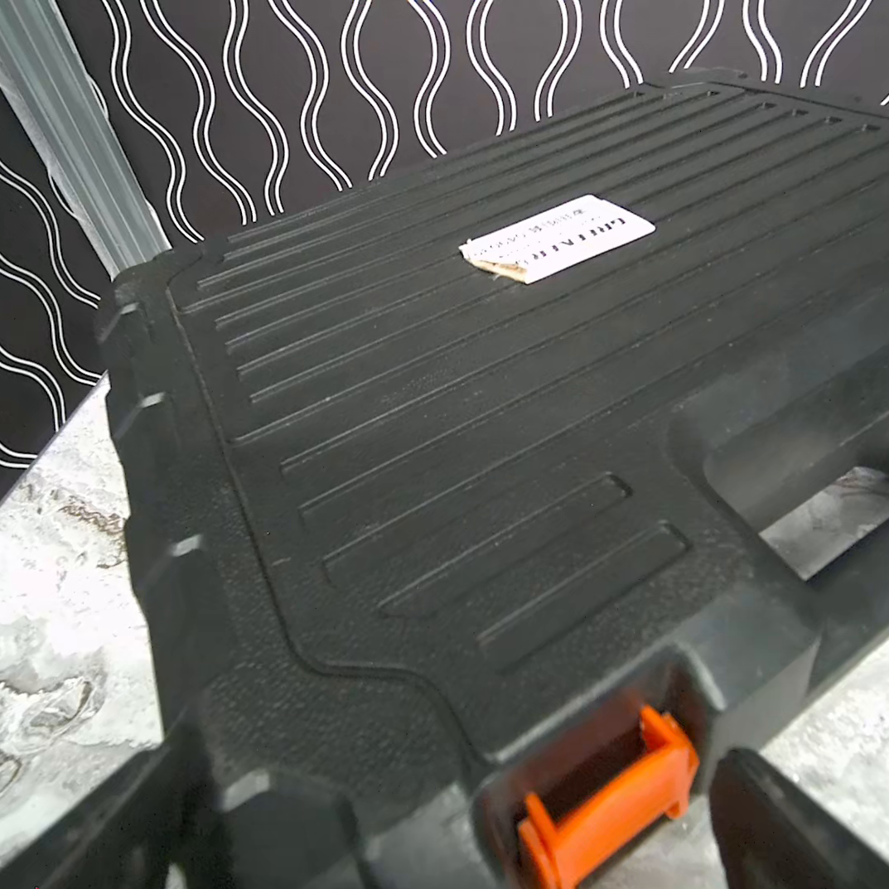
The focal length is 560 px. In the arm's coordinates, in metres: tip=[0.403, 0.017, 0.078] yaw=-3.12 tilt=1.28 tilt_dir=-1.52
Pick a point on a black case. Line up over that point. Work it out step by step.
Black case: pixel (460, 478)
Going straight down, the gripper lands at: (452, 786)
Gap right in the image ≈ 0.003 m
Gap up in the image ≈ 0.060 m
Image right, in the arm's axes = (cos(yaw), sin(yaw)) = (cos(-3.12), sin(-3.12)) = (-1.000, -0.022)
Image up, in the arm's axes = (-sin(yaw), cos(yaw)) = (0.022, -1.000)
Move = gap right × image right + gap up × image up = 0.003 × (-1.000, -0.022) + 0.060 × (0.022, -1.000) = (-0.002, -0.060) m
Target = tip + move = (0.403, 0.017) + (-0.002, -0.060) = (0.401, -0.043) m
Distance to move = √((-0.002)² + (-0.060)²) = 0.060 m
Lined up before the move (within 0.02 m)? 0.060 ≥ 0.02, so no
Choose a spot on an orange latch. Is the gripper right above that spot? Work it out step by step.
Orange latch: pixel (576, 843)
Going straight down, the gripper lands at: (452, 786)
Gap right in the image ≈ 0.020 m
Gap up in the image ≈ -0.006 m
Image right, in the arm's axes = (cos(yaw), sin(yaw)) = (cos(-3.12), sin(-3.12)) = (-1.000, -0.022)
Image up, in the arm's axes = (-sin(yaw), cos(yaw)) = (0.022, -1.000)
Move = gap right × image right + gap up × image up = 0.020 × (-1.000, -0.022) + (-0.006) × (0.022, -1.000) = (-0.020, 0.006) m
Target = tip + move = (0.403, 0.017) + (-0.020, 0.006) = (0.383, 0.023) m
Distance to move = √((-0.020)² + 0.006²) = 0.021 m
Lined up (within 0.02 m)? 0.021 ≥ 0.02, so no
